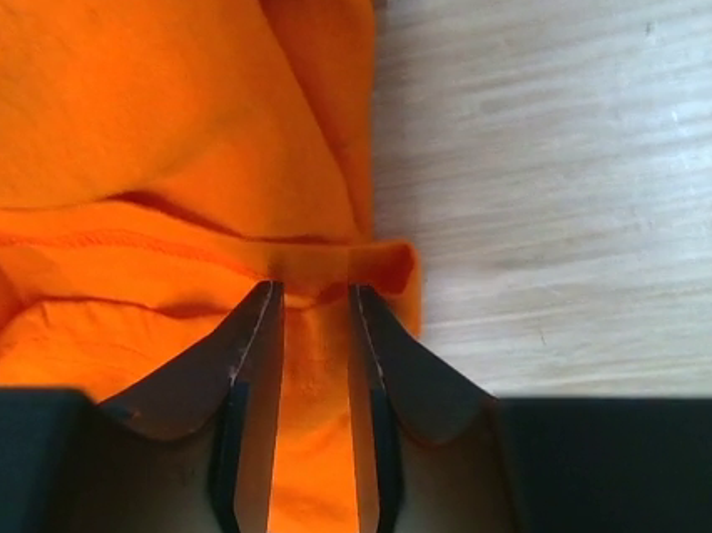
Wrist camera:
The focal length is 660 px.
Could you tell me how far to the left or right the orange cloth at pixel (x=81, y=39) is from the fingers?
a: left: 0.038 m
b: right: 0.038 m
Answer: a
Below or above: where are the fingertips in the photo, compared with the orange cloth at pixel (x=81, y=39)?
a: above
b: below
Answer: b
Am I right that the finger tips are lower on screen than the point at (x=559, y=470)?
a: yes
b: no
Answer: b
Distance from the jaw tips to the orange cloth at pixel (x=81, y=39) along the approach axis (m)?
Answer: 0.011 m
